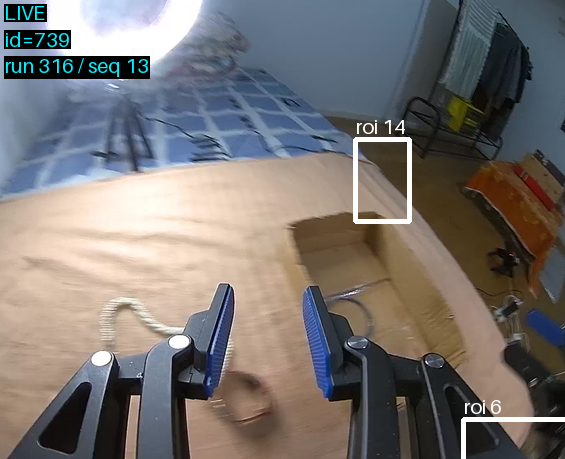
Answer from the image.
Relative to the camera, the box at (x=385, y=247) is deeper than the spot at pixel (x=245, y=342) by 10.9 cm.
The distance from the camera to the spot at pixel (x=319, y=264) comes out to 38.0 cm.
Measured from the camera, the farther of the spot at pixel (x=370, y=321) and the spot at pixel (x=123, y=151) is the spot at pixel (x=123, y=151).
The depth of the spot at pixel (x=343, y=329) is 8.7 cm.
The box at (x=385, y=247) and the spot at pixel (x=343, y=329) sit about 33.8 cm from each other.
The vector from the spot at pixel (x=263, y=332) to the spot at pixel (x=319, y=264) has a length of 13.4 cm.
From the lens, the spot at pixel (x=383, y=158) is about 151.9 cm away.
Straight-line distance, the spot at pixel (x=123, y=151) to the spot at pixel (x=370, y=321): 60.6 cm.
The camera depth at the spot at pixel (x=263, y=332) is 29.7 cm.
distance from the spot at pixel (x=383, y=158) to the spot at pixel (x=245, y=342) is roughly 152.1 cm
